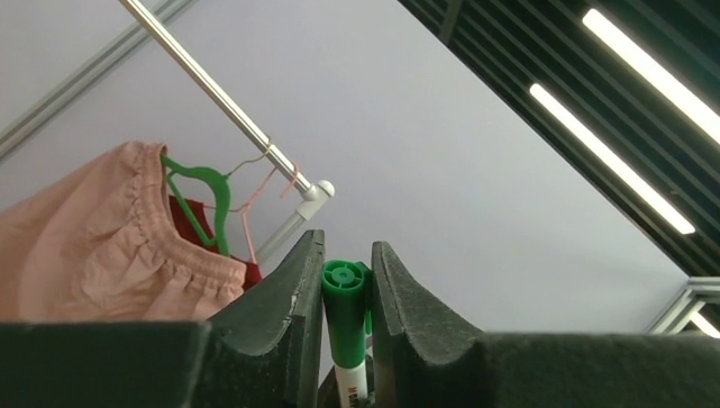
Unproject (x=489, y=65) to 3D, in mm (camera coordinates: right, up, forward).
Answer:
(797, 853, 2979)

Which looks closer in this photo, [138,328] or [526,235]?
[138,328]

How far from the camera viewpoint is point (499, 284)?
2.681 feet

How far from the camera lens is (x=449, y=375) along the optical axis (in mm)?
43

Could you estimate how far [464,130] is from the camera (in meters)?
0.860

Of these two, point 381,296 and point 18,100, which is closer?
point 381,296

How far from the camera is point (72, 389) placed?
0.031 metres

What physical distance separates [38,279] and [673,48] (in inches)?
85.19

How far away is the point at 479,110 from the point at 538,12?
1.715m

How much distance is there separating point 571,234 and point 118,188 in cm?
72.2

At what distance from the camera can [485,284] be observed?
2.682 ft

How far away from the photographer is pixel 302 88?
87.5 centimetres

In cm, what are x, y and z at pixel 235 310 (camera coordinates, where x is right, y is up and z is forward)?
(-2.2, -1.9, 8.7)

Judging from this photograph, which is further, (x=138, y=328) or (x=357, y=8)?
(x=357, y=8)

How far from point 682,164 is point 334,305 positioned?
2.649 metres

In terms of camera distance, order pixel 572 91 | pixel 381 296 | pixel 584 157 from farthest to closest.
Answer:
pixel 584 157 > pixel 572 91 > pixel 381 296

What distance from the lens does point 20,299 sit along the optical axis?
24.92 inches

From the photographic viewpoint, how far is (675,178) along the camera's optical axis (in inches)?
94.48

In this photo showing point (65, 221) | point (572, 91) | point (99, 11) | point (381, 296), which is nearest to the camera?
point (381, 296)

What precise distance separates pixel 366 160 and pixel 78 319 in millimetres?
496

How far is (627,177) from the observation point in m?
2.655

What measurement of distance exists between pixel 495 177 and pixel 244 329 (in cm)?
81.3

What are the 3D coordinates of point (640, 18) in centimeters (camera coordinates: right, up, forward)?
(110.0, 72.6, 188.1)
